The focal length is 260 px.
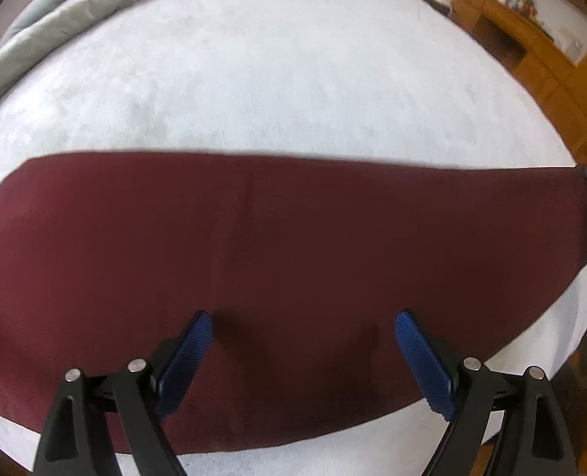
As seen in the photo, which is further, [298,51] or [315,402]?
[298,51]

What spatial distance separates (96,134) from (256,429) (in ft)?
0.876

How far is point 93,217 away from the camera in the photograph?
5.49 inches

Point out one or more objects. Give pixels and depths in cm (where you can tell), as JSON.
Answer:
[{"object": "white bed", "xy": [287, 82], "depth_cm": 22.6}, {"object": "grey-green quilt", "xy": [54, 41]}, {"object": "desk", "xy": [554, 54]}]

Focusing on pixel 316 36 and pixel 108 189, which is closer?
pixel 108 189

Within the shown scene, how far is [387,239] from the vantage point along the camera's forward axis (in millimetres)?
160

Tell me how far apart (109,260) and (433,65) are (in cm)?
50.6

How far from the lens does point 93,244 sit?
0.133 metres

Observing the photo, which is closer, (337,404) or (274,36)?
(337,404)

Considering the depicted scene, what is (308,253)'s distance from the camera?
150 millimetres

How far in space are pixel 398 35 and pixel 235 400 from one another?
59.0 centimetres

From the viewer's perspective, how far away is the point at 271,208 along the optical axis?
0.516ft

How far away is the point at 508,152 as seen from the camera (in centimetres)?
24.4

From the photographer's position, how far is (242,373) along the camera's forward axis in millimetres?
124

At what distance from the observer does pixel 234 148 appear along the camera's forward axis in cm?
18.0

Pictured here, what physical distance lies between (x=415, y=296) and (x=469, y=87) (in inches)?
16.01

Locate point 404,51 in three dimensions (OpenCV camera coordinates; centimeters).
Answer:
(18.5, -31.8, 31.9)

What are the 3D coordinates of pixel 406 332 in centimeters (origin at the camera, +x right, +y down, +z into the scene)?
(5.2, 4.3, 10.4)
